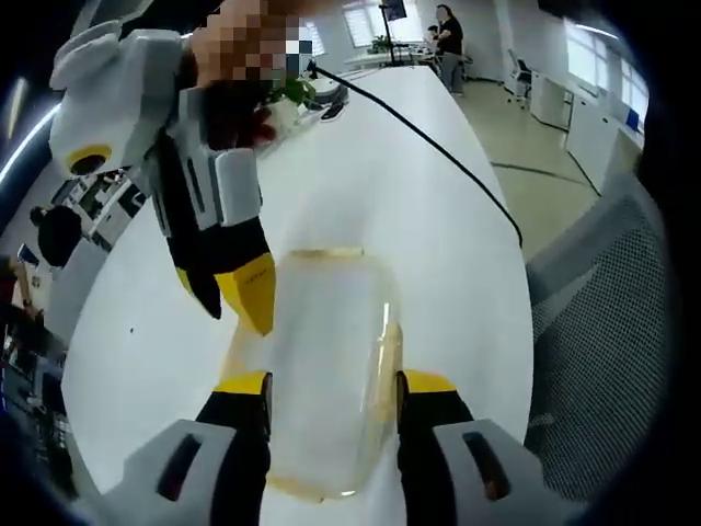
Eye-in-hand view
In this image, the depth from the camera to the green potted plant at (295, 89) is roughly 45.9 cm.
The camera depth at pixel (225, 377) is 21.6 cm.
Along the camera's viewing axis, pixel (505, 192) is 121.8 cm out.
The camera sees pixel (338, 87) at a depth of 63.8 cm.
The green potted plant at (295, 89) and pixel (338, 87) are 27.2 cm apart.
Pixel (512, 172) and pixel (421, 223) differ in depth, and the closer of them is pixel (421, 223).
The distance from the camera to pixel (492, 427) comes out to 5.0 cm.
